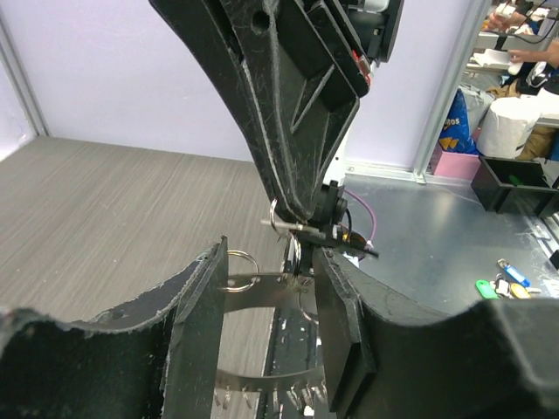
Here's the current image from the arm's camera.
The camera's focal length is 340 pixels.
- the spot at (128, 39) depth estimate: 29 inches
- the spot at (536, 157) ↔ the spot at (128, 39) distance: 58 inches
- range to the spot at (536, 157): 52 inches
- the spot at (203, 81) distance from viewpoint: 31 inches
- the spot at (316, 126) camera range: 6 inches
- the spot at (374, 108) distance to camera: 31 inches
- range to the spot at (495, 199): 29 inches
